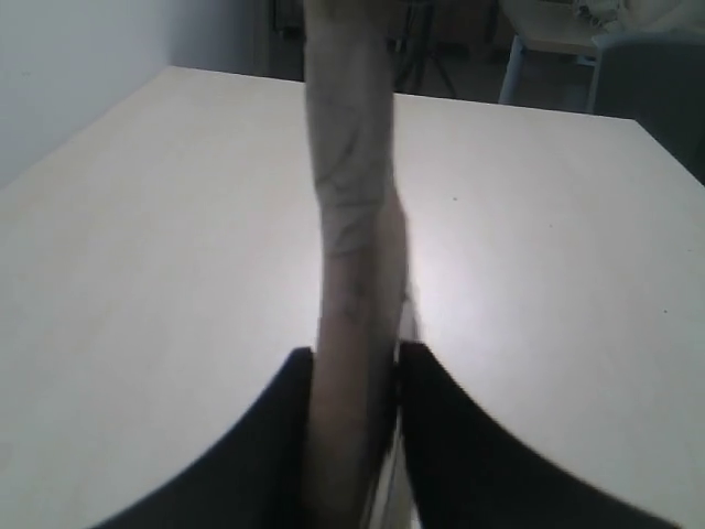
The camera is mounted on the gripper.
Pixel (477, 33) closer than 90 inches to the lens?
No.
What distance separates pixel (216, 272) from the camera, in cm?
Around 40 centimetres.
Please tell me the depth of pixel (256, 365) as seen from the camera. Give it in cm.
Around 33 centimetres.
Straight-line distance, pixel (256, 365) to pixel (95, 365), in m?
Around 0.09 metres.
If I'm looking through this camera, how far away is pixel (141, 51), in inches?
Around 27 inches.
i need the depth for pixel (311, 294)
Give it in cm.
Around 39 centimetres.
